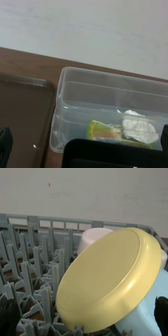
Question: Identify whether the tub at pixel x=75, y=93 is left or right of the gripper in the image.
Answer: left

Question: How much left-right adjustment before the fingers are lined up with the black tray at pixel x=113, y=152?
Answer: right 4.7 centimetres

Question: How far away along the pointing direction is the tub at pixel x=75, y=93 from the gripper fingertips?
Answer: 23.3 centimetres

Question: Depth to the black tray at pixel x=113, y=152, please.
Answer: 24.4 centimetres

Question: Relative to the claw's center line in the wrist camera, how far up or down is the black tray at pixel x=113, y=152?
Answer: down 13.1 centimetres

